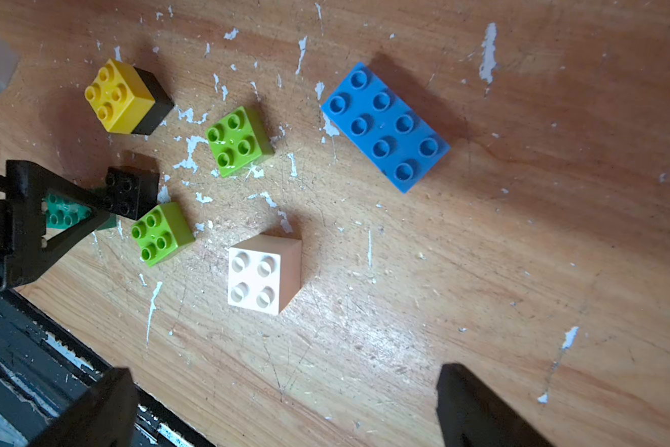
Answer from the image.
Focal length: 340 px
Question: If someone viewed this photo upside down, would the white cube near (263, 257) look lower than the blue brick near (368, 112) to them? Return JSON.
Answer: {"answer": "no"}

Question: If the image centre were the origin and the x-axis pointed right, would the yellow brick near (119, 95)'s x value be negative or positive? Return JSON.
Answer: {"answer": "negative"}

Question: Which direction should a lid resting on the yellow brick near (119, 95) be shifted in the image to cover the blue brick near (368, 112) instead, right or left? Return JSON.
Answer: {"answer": "right"}

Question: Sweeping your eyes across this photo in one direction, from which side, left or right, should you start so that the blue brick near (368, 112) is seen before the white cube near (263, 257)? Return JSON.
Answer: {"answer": "right"}

